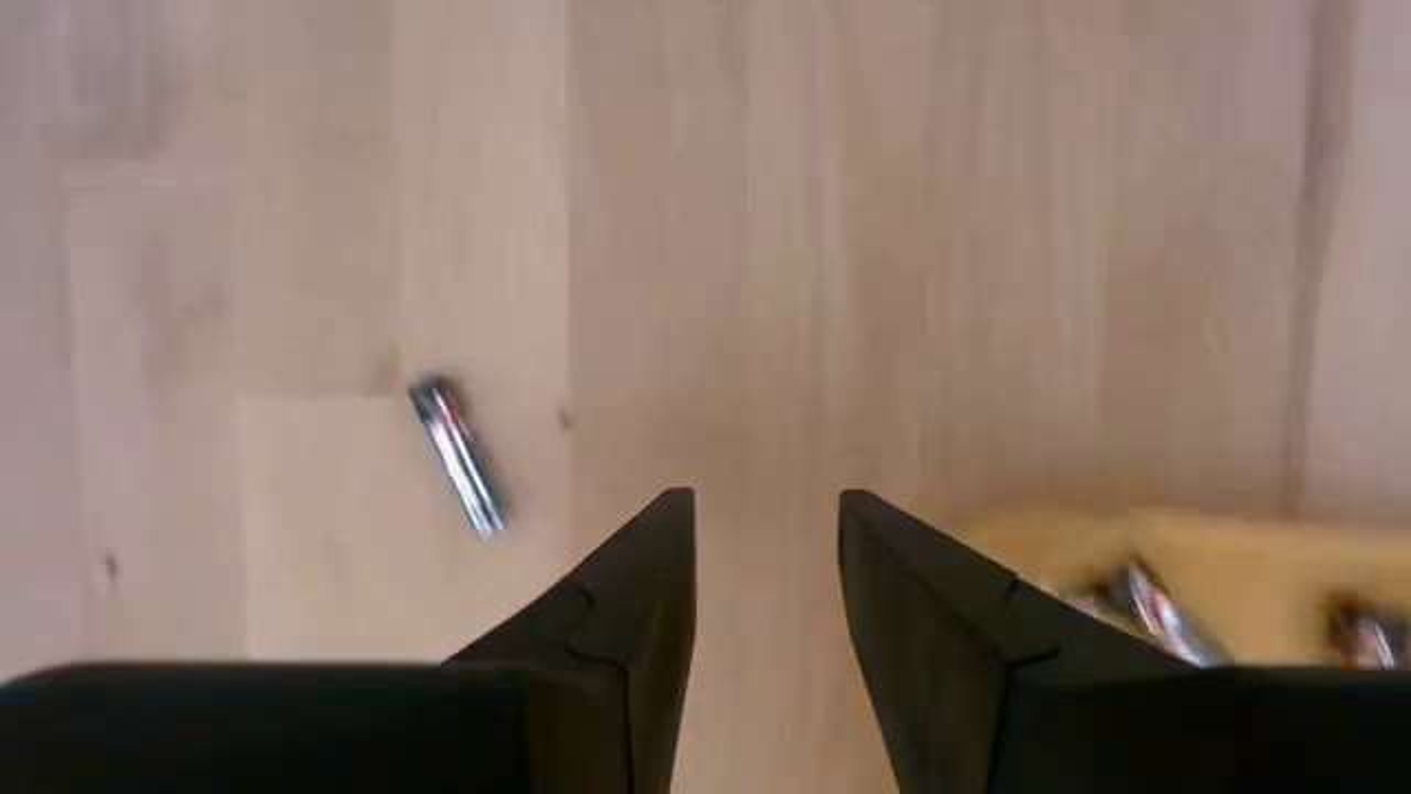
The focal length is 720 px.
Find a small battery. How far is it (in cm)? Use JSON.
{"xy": [437, 404], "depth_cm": 19.2}
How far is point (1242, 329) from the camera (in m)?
0.182
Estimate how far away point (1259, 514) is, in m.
0.185
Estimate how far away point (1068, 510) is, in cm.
18.7
